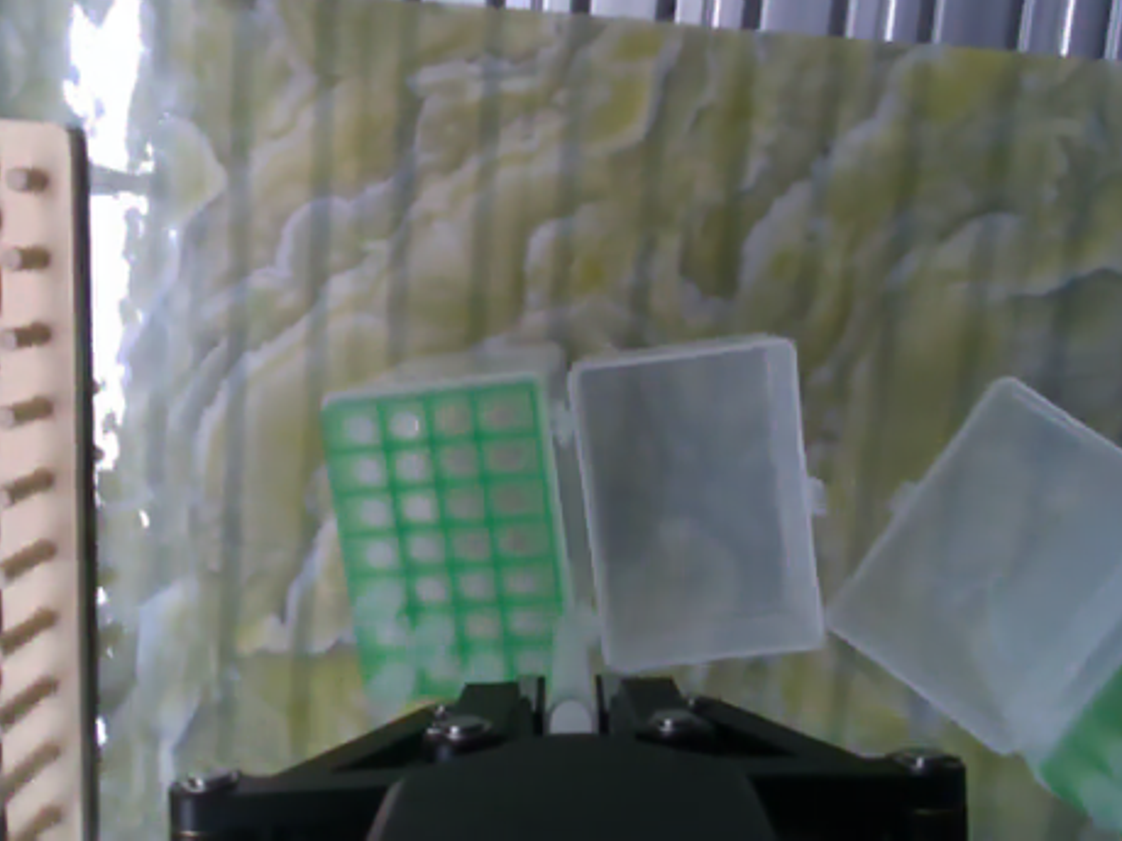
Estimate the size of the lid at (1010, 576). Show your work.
True size ≈ 15.2 cm
Opposite edges: (926, 696), (1107, 440)
Apparent size = √((1107 - 926)² + (696 - 440)²) = 314 px
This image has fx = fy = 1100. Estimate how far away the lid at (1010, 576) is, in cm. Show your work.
Depth = focal length · true size / apparent size = 1100 · 15.2 / 314 = 53.2 cm
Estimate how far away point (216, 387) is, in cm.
56.0
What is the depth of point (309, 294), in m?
0.549
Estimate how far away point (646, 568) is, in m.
0.563
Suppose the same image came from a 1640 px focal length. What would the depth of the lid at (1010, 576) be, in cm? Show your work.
Depth = focal length · true size / apparent size = 1640 · 15.2 / 314 = 79.4 cm
